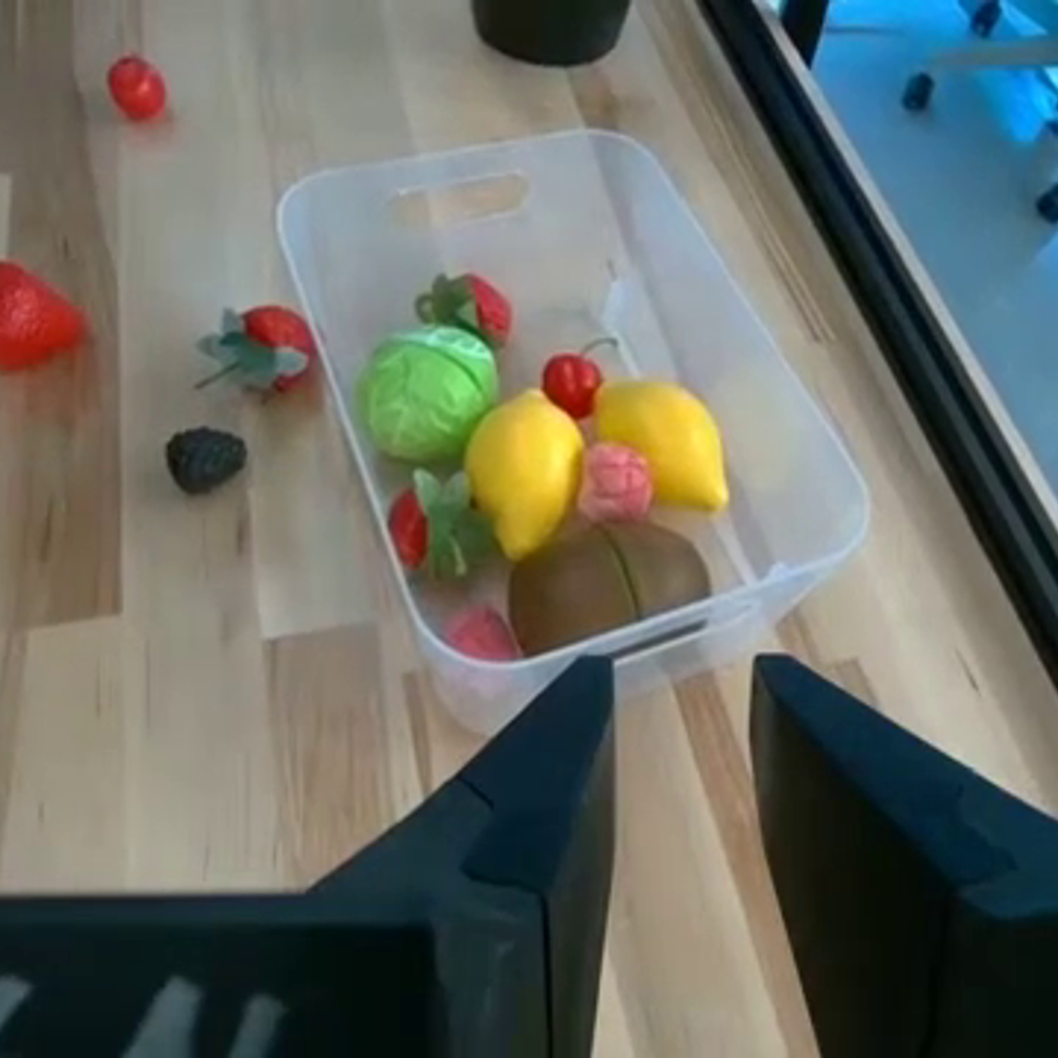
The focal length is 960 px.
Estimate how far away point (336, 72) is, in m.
0.479
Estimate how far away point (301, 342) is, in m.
0.360
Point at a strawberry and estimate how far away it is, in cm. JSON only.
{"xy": [459, 304], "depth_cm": 36.3}
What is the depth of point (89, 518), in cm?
33.6
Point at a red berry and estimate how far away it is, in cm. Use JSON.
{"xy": [133, 77], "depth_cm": 42.6}
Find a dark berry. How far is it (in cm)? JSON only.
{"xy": [207, 454], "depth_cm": 33.6}
